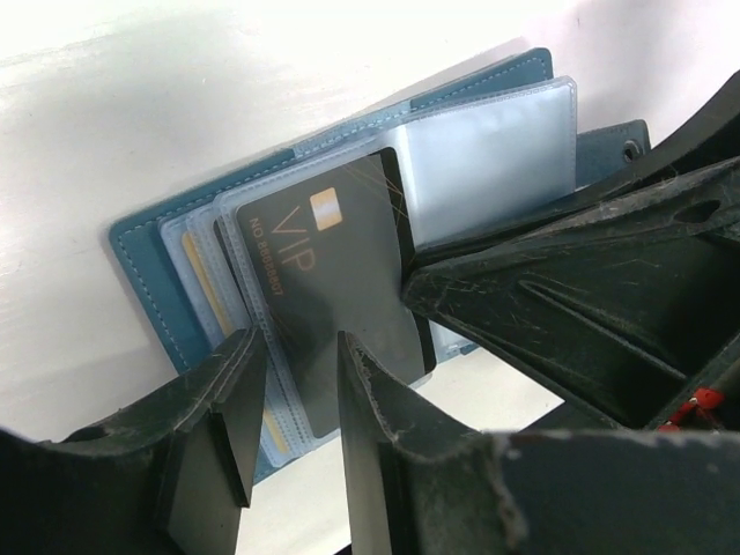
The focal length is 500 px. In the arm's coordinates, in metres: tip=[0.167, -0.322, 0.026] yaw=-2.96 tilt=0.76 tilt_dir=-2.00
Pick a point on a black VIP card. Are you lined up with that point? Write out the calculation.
Black VIP card: at (323, 242)
Going straight down, the gripper lands at: (283, 327)
Gap right in the picture ~ 0.014 m
Gap up in the picture ~ 0.026 m
Picture right, in the arm's axes = (cos(yaw), sin(yaw)) = (cos(-2.96), sin(-2.96)) = (-0.984, -0.181)
Picture up, in the arm's axes = (-sin(yaw), cos(yaw)) = (0.181, -0.984)
Move = gap right * picture right + gap up * picture up = 0.014 * (-0.984, -0.181) + 0.026 * (0.181, -0.984) = (-0.009, -0.028) m
Target = tip + move = (0.167, -0.322) + (-0.009, -0.028) = (0.158, -0.350) m
Length of the move = sqrt((-0.009)**2 + (-0.028)**2) = 0.029 m
Lined up (within 0.02 m)? 0.029 >= 0.02, so no
